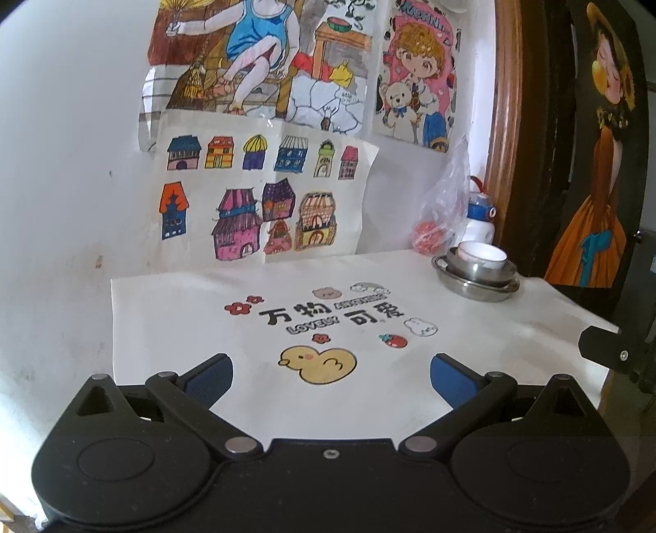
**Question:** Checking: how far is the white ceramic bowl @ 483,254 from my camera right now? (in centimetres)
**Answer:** Close to 47.3 cm.

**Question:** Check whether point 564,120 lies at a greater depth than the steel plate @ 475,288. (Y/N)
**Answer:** Y.

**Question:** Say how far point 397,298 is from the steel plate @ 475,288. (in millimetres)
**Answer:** Around 132 mm, point to point.

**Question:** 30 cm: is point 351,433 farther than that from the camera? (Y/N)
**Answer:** N.

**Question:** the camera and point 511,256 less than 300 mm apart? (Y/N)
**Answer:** N.

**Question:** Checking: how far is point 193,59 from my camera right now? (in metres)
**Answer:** About 0.299 m.

